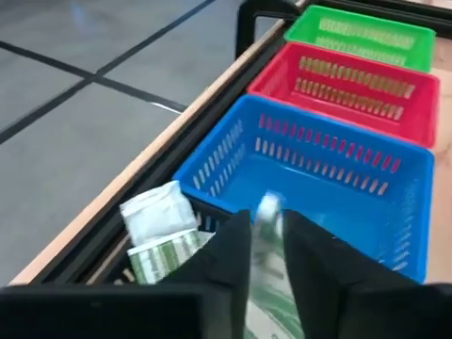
Prompt: What is the depth gap between the gripper fingertips and the plain white packet located at (157, 213), along the approach direction only (cm)? Digits only.
Response: 5.8

Prompt: Does the plain white packet located at (157, 213) appear on the left or right relative to the tool tip?
Response: left

